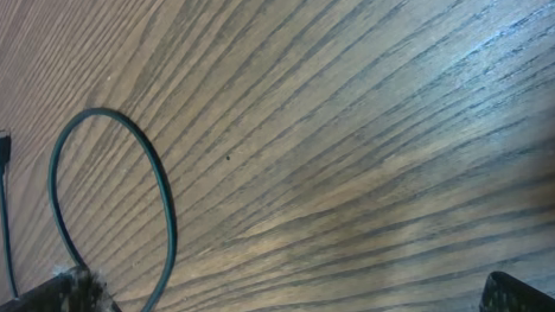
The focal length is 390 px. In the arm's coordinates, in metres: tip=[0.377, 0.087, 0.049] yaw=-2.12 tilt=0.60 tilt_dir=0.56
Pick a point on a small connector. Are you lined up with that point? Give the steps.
Small connector: pixel (0, 140)
Going straight down, the gripper lands at: (378, 219)
Offset right in the image ≈ -0.314 m
Offset up in the image ≈ 0.002 m
Image right, in the arm's axes = (cos(yaw), sin(yaw)) = (cos(-2.12), sin(-2.12)) = (-0.522, -0.853)
Image up, in the arm's axes = (-sin(yaw), cos(yaw)) = (0.853, -0.522)
Move = offset right × image right + offset up × image up = -0.314 × (-0.522, -0.853) + 0.002 × (0.853, -0.522) = (0.166, 0.267) m
Target = tip + move = (0.377, 0.087) + (0.166, 0.267) = (0.543, 0.354) m
Distance to move = √(0.166² + 0.267²) = 0.314 m
Lined up (within 0.02 m)? 0.314 ≥ 0.02, so no
